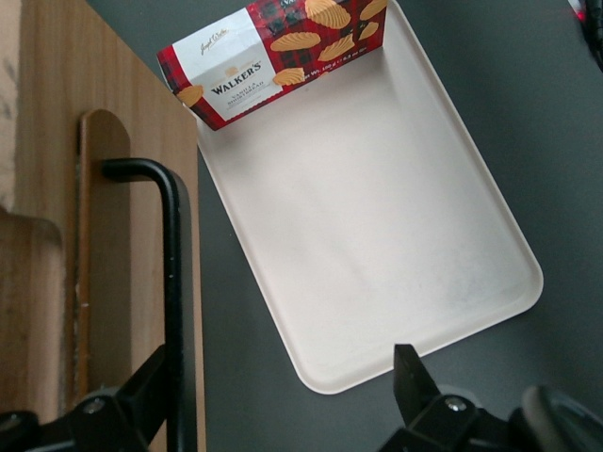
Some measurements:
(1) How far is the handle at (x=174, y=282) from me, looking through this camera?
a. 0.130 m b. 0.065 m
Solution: a. 0.130 m
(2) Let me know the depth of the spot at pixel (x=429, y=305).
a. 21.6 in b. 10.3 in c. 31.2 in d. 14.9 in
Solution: d. 14.9 in
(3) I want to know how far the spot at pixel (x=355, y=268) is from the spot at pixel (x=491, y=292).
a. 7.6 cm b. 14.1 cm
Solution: b. 14.1 cm
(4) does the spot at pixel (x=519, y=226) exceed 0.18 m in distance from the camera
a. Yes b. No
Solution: a. Yes
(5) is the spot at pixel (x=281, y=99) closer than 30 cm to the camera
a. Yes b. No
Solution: b. No
